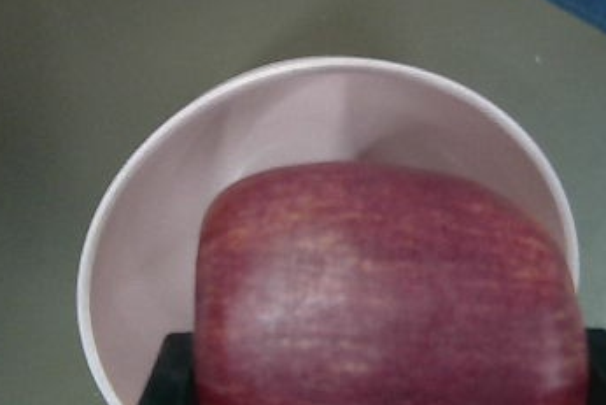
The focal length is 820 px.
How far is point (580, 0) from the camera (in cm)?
23.4
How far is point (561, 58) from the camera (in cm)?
23.9
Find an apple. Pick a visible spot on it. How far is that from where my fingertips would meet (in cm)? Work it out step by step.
Where the fingertips would meet: at (384, 376), depth ≈ 15.9 cm
Apple: at (391, 360), depth ≈ 12.3 cm
Forward = object depth - fingertip depth = 12.3 - 15.9 = -3.6 cm
Right of the fingertips ≈ -0.2 cm
Down from the fingertips ≈ -1.1 cm
Straight-line distance = sqrt(forward^2 + right^2 + down^2) = sqrt((-3.6)^2 + (-0.2)^2 + (-1.1)^2) = 3.8 cm
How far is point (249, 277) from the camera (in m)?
0.130
